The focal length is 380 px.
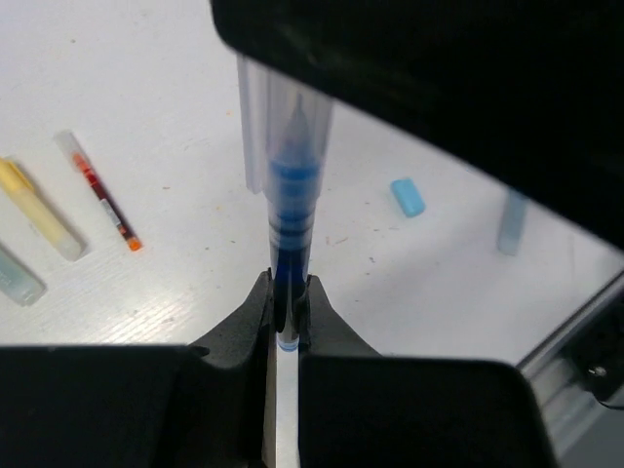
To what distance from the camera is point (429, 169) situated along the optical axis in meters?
0.447

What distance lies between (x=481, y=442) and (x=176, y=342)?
1.189ft

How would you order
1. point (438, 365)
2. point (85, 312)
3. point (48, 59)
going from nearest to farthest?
point (438, 365) < point (85, 312) < point (48, 59)

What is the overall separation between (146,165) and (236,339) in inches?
13.93

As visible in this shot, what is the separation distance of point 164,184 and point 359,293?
0.752 ft

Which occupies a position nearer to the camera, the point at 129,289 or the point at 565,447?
the point at 129,289

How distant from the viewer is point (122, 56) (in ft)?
1.346

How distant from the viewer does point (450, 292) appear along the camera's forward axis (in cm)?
41.6

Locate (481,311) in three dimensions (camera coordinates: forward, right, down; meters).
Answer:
(0.418, 0.188, 0.083)

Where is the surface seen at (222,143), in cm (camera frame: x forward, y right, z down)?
(40.9, -9.4, -9.9)

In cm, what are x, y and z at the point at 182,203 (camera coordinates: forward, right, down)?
(38.6, -12.9, -3.4)

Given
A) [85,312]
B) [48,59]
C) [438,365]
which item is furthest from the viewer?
[48,59]

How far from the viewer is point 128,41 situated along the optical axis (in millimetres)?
415

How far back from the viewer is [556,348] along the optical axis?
1.381 feet

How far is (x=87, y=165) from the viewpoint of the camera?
373 millimetres

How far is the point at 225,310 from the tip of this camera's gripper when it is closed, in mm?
240

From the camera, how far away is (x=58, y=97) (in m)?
0.387

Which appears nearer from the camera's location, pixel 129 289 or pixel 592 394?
pixel 129 289

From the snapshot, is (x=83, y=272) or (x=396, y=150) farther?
(x=396, y=150)

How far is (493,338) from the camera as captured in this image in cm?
41.4

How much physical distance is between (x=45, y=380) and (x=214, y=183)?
37.8 cm

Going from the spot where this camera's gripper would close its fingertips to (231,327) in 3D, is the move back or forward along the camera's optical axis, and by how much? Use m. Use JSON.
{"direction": "back", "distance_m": 0.058}

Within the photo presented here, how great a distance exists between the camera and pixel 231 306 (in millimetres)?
372

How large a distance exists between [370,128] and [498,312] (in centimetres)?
25.4

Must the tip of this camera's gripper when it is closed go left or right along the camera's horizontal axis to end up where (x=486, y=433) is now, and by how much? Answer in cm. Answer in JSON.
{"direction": "right", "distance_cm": 2.0}

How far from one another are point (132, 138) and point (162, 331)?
7.83 inches

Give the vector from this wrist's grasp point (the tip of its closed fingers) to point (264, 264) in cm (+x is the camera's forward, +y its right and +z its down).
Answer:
(23.8, -4.1, 1.1)
